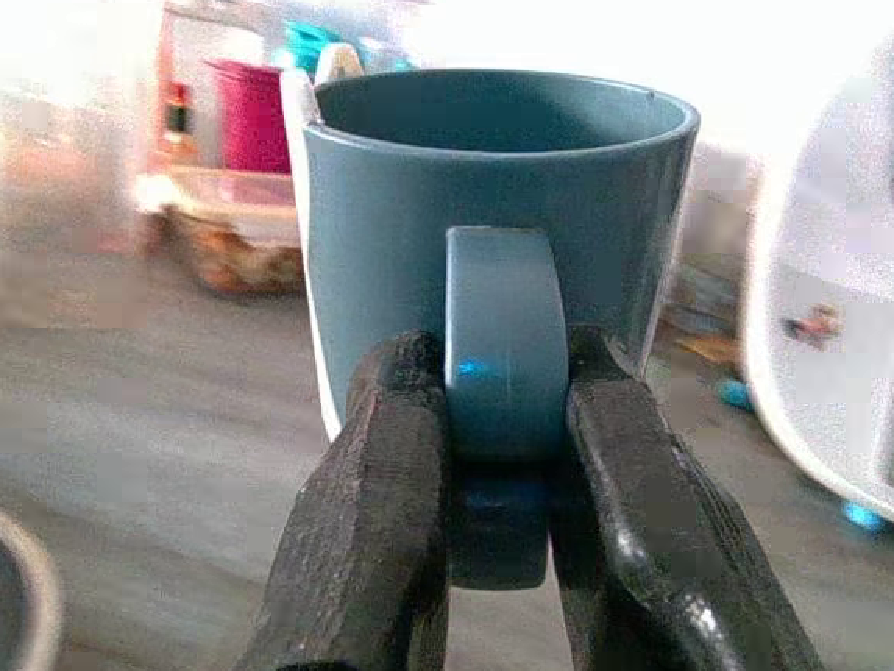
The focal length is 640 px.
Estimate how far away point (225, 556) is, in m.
0.235
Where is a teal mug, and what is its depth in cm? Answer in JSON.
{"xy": [486, 209], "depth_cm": 9.2}
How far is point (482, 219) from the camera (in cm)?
9.3
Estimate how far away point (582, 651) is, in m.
0.065
